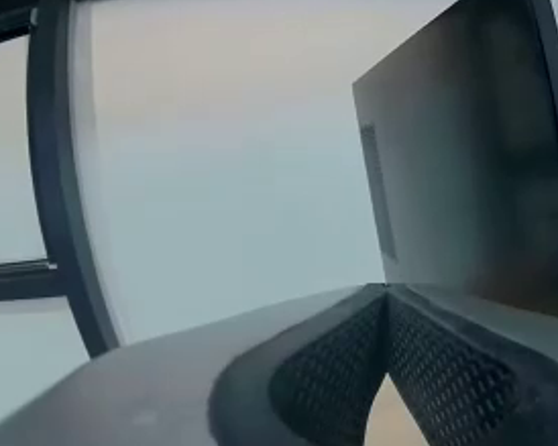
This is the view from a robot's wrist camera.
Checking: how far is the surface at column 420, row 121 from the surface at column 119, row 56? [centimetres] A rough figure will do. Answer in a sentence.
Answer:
In the real scene, the surface at column 420, row 121 and the surface at column 119, row 56 are separated by 96 cm, point to point.
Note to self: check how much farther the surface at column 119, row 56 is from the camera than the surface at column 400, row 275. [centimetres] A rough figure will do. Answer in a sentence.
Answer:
The additional distance from the camera to the surface at column 119, row 56, beyond the surface at column 400, row 275, is 43 cm.
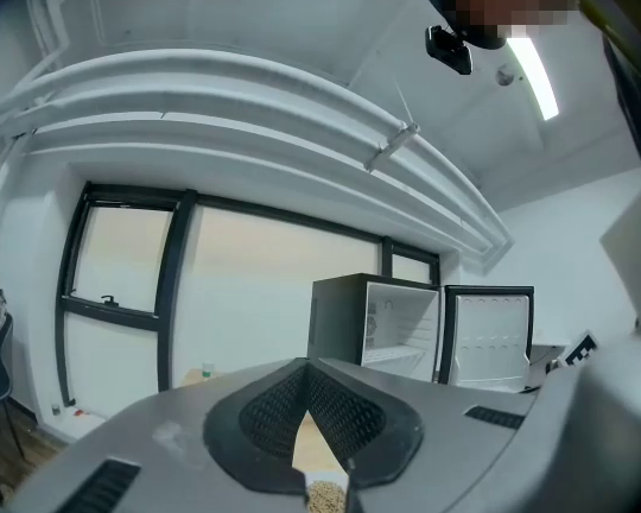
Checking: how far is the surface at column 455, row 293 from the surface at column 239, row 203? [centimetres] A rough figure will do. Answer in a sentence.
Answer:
In the real scene, the surface at column 455, row 293 and the surface at column 239, row 203 are separated by 133 cm, point to point.
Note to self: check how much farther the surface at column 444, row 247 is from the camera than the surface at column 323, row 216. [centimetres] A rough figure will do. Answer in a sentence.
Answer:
The additional distance from the camera to the surface at column 444, row 247, beyond the surface at column 323, row 216, is 44 cm.
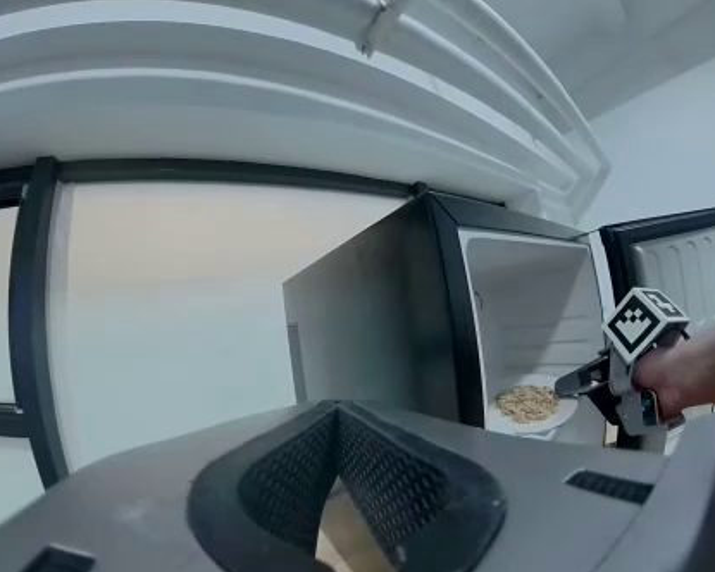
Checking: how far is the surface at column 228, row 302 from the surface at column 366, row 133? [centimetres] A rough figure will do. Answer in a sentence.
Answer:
In the real scene, the surface at column 228, row 302 and the surface at column 366, row 133 are separated by 80 cm, point to point.
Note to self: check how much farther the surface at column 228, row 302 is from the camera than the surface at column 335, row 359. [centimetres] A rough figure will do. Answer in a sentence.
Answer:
The additional distance from the camera to the surface at column 228, row 302, beyond the surface at column 335, row 359, is 55 cm.
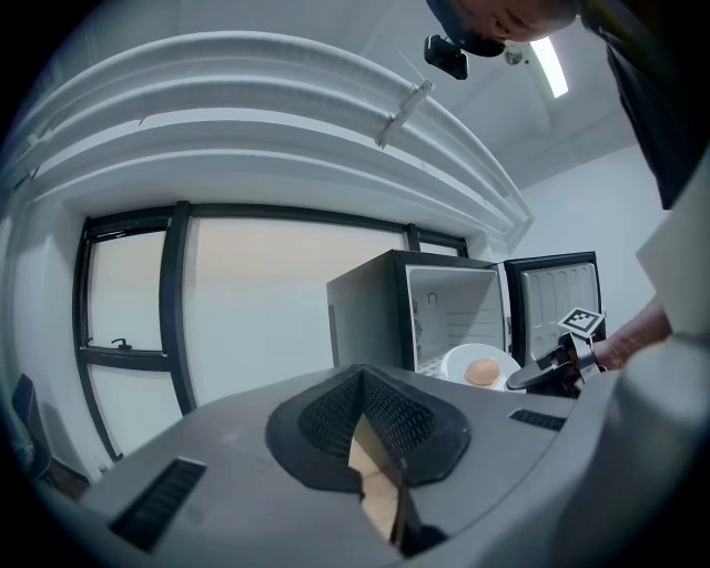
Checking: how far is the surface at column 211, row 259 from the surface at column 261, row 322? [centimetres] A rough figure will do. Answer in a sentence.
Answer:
In the real scene, the surface at column 211, row 259 and the surface at column 261, row 322 are separated by 47 cm, point to point.
